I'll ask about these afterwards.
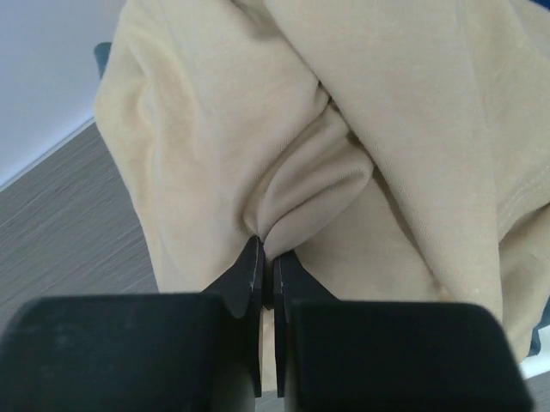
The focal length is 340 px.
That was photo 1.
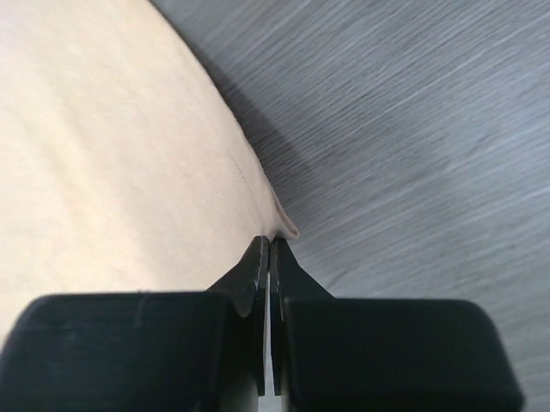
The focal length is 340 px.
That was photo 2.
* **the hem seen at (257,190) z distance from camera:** 19.2cm.
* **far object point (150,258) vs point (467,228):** Point (150,258).
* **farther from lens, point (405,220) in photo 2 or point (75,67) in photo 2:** Point (75,67) in photo 2.
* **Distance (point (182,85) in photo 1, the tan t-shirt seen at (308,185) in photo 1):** 8.7cm.
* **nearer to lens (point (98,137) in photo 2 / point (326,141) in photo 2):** Point (326,141) in photo 2.
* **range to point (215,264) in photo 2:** 21.3cm.
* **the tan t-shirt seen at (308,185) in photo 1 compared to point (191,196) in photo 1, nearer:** The tan t-shirt seen at (308,185) in photo 1.
